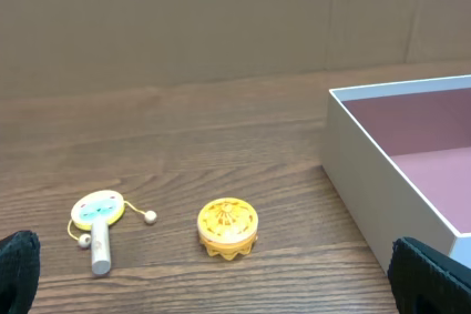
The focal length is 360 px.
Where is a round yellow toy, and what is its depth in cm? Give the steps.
Pixel: (227, 221)
Edge pixels: (227, 198), (227, 260)
Apparent size = 260 - 198 = 62 px
Real size ~ 5.4 cm
Depth = focal length * real size / apparent size = 360 * 5.4 / 62 = 31.4 cm
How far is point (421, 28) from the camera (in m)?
0.606
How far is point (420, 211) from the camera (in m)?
0.216
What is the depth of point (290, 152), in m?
0.423
